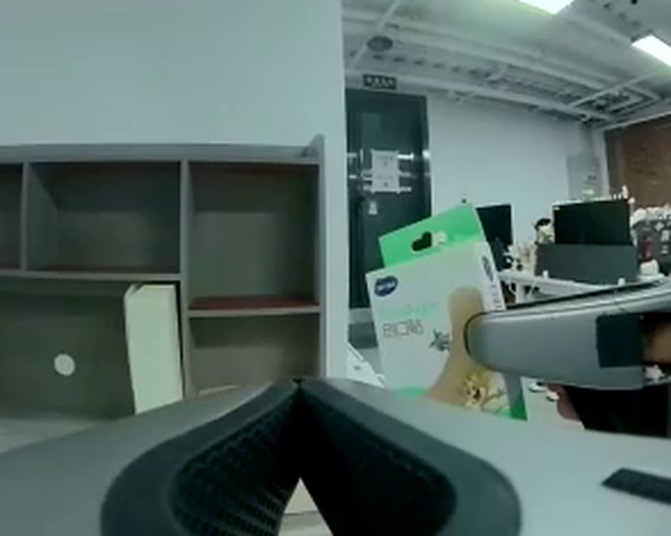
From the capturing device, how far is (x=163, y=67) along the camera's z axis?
60.8 centimetres

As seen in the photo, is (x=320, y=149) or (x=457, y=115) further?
(x=457, y=115)

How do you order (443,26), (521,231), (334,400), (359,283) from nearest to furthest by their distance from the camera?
(334,400)
(443,26)
(359,283)
(521,231)

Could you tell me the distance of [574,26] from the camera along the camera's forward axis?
94.94 inches

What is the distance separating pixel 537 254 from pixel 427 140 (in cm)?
188.0

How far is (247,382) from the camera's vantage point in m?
0.75

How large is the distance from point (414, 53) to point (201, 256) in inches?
135.76

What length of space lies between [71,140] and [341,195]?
0.61m

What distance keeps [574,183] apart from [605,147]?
0.94 meters

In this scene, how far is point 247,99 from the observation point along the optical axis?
0.68 m

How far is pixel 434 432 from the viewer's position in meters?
0.08

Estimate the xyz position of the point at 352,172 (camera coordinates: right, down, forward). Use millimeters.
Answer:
(194, -1010, 3562)

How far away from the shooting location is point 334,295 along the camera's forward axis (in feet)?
2.58

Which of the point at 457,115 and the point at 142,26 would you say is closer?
the point at 142,26

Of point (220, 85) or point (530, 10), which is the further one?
point (530, 10)

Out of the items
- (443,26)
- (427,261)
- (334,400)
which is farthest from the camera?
(443,26)

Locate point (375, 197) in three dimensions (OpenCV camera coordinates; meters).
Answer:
(0.440, -0.756, 3.671)

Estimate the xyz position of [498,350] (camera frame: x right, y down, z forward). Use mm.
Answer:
(70, 36, 144)

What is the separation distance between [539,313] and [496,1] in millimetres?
3155

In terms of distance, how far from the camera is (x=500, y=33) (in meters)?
2.62

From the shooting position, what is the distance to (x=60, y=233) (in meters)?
0.59

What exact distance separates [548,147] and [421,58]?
7.825 ft

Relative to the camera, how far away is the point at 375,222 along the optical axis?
145.80 inches
